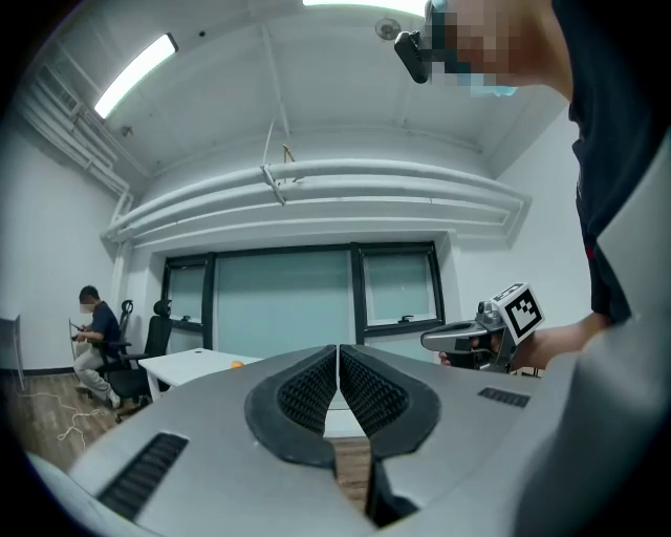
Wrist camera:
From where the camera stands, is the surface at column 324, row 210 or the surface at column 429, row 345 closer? the surface at column 429, row 345
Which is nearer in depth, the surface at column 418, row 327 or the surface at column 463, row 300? the surface at column 463, row 300
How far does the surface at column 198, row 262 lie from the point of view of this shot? 1.62 m
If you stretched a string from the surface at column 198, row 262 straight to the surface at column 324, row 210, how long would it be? 1.71 m
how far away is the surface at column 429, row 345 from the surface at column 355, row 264 1.40 m
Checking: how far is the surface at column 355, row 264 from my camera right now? 1.60 m
